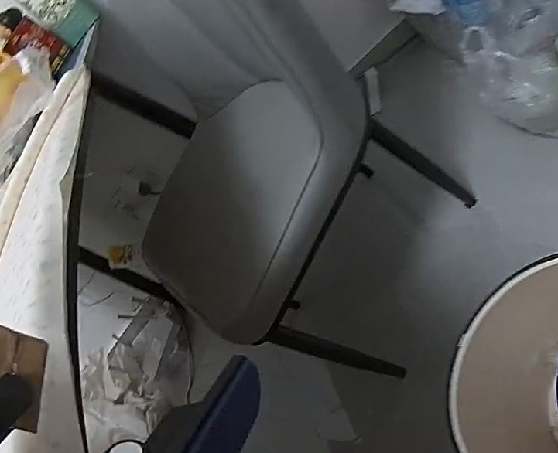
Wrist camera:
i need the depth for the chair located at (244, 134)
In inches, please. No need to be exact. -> The camera is 31 in from the chair located at (244, 134).
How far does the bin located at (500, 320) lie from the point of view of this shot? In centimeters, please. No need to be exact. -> Somewhere near 40 cm.
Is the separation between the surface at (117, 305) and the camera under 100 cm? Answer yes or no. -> no
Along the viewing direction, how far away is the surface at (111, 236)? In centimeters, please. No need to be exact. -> I'd say 135 cm.
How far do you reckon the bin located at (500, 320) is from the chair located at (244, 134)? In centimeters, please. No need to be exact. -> 53 cm
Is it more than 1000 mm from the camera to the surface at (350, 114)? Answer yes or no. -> no
